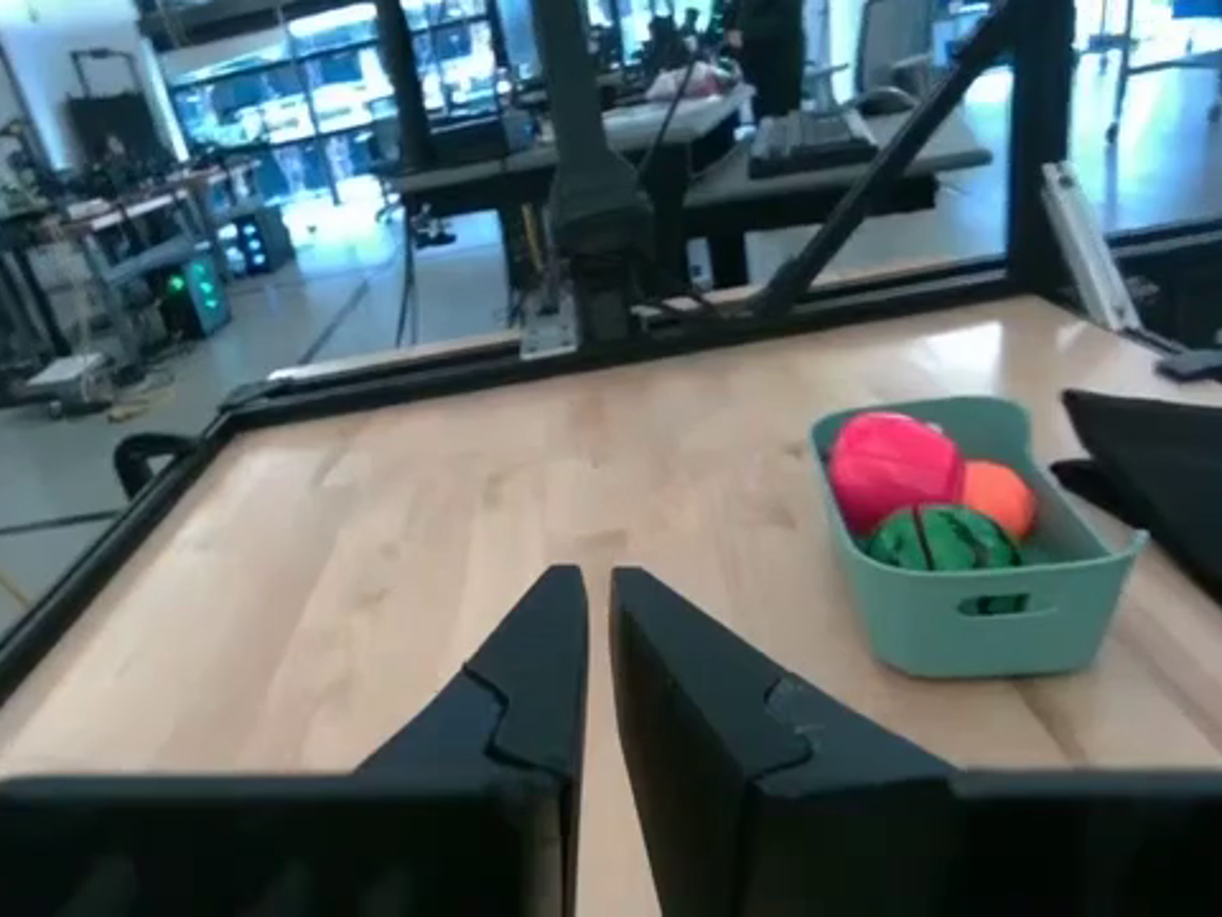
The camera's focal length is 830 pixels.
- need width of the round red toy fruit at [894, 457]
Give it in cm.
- about 5.2 cm
